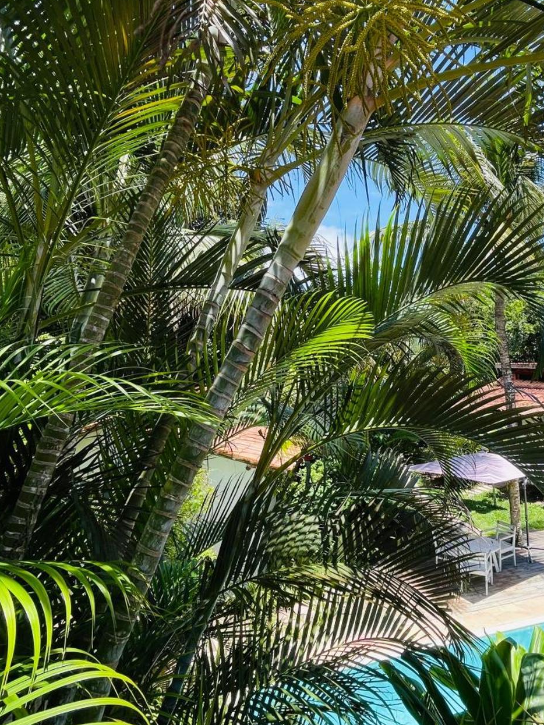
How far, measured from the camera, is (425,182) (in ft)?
11.9

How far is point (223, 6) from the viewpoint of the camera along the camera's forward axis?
5.88ft

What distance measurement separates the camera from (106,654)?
1727mm

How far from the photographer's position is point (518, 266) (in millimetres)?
2393

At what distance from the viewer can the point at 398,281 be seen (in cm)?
252

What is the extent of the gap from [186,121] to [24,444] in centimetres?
107

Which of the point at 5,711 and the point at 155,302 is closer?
the point at 5,711

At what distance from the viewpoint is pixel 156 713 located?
2035 mm

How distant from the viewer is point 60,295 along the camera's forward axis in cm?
249

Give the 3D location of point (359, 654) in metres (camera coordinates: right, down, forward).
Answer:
(0.37, 1.21, 2.64)

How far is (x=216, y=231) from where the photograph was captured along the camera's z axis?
3.41m

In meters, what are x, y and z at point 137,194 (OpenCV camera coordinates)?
(-0.49, -0.62, 2.34)

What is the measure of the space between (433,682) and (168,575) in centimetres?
117

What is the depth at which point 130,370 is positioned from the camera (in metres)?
2.17

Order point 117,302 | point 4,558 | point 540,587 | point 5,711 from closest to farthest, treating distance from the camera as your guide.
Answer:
point 5,711 < point 4,558 < point 117,302 < point 540,587

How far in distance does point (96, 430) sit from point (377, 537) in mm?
1154

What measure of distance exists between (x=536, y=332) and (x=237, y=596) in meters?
14.6

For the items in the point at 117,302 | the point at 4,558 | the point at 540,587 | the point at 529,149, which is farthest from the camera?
the point at 540,587

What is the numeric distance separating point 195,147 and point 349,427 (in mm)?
1244

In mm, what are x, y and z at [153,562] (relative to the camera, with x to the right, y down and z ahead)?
(-325, 559, 1817)

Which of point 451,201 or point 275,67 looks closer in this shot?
point 275,67

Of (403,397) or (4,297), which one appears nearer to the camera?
(4,297)

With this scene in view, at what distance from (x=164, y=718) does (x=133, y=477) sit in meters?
0.79
